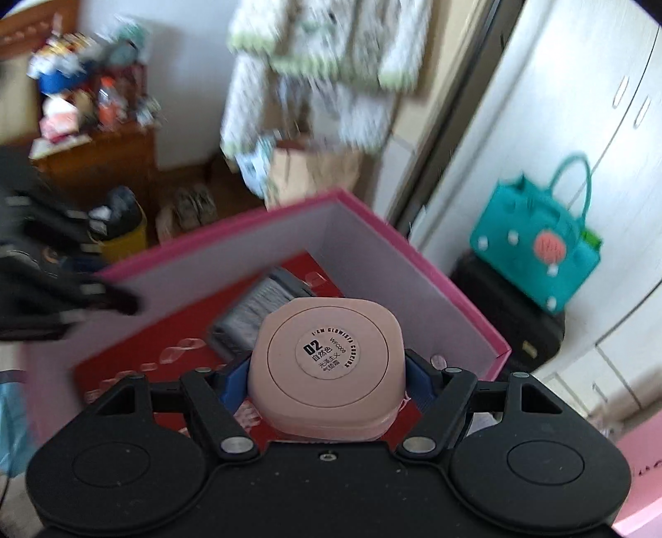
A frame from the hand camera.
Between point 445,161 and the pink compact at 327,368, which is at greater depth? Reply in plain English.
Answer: From the camera's viewpoint, the farther of point 445,161 and the pink compact at 327,368 is point 445,161.
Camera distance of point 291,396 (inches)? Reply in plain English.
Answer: Looking through the camera, point 291,396 is about 4.3 in away.
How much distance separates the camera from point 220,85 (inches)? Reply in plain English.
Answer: Relative to the camera, point 220,85 sits at a depth of 44.0 in.
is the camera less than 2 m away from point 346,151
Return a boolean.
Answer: True
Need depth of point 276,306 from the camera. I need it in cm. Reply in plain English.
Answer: The distance between the lens and point 276,306 is 26.5 cm.
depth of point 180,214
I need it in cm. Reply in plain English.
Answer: Point 180,214 lies at roughly 118.6 cm from the camera.
